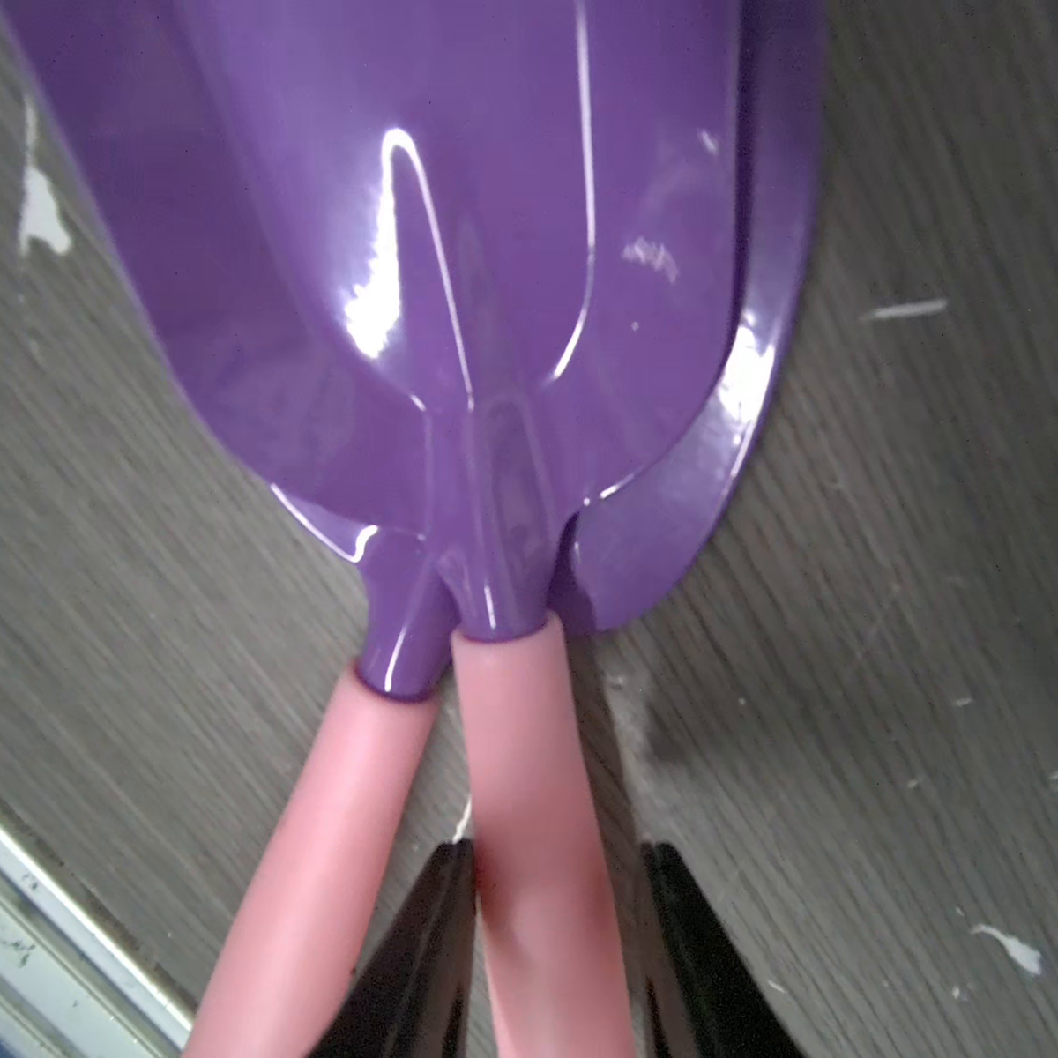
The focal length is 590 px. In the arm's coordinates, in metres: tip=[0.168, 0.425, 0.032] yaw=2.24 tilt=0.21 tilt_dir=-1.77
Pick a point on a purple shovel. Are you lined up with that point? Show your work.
Purple shovel: at (458, 226)
Where the gripper would land: (569, 871)
Gap right in the picture: about -0.015 m
Gap up in the picture: about 0.089 m
Picture right, in the arm's axes = (cos(yaw), sin(yaw)) = (cos(2.24), sin(2.24)) = (-0.620, 0.784)
Picture up, in the arm's axes = (-sin(yaw), cos(yaw)) = (-0.784, -0.620)
Move = gap right * picture right + gap up * picture up = -0.015 * (-0.620, 0.784) + 0.089 * (-0.784, -0.620) = (-0.060, -0.067) m
Target = tip + move = (0.168, 0.425) + (-0.060, -0.067) = (0.108, 0.358) m
Length of the move = sqrt((-0.060)^2 + (-0.067)^2) = 0.090 m
Lined up (within 0.02 m)? 0.090 >= 0.02, so no
